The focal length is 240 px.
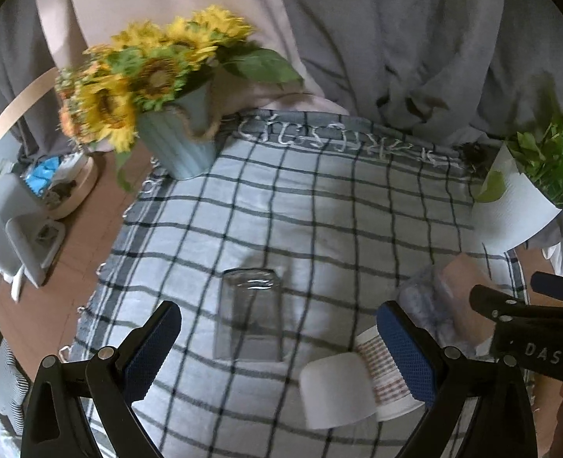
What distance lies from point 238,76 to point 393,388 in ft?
1.499

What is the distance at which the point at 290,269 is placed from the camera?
0.288m

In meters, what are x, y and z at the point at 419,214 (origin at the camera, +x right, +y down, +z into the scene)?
(0.215, -0.024, 0.327)

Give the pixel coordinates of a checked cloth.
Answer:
[321,211]

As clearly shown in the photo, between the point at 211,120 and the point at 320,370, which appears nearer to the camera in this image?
the point at 320,370

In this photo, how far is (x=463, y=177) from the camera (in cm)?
35.5

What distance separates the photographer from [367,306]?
25.7 cm

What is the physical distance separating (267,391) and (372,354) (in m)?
0.116

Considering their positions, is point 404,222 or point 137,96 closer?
point 137,96

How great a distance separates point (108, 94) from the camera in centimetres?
17.6

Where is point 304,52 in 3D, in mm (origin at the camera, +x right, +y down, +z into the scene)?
(42, -320, 345)

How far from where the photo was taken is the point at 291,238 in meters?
0.312

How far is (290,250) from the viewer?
302 mm

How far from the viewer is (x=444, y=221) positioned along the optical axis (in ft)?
1.045

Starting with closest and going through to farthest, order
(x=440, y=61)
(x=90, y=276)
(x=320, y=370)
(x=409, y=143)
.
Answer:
(x=320, y=370) → (x=440, y=61) → (x=90, y=276) → (x=409, y=143)

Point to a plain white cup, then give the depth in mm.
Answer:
(336,389), 161 mm

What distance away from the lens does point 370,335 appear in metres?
0.195

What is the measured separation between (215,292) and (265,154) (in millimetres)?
252

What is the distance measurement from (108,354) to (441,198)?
452mm

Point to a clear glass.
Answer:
[248, 313]

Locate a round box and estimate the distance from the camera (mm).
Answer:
(80, 193), 370 mm
